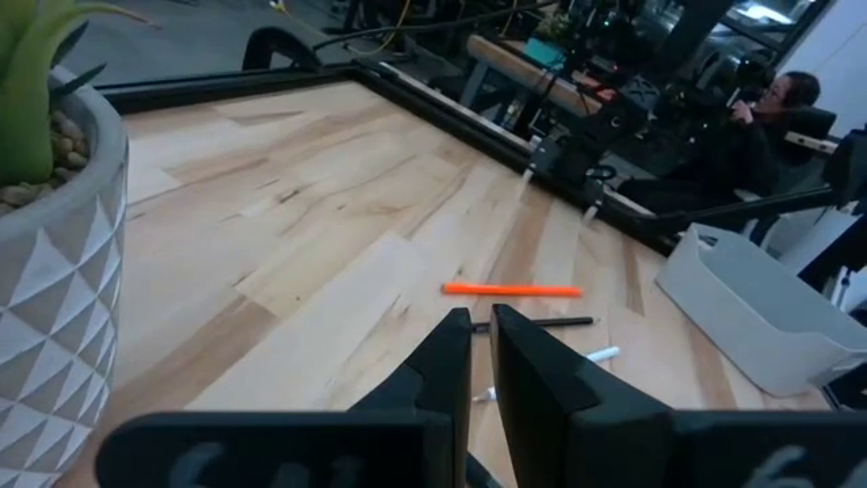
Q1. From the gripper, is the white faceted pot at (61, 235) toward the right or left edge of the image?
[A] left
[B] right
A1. A

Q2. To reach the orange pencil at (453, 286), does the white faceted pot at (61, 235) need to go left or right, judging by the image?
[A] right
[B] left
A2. A

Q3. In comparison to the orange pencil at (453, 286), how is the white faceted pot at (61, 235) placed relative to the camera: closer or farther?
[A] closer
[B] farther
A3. A

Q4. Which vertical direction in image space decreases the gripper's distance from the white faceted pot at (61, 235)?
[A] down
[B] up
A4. B

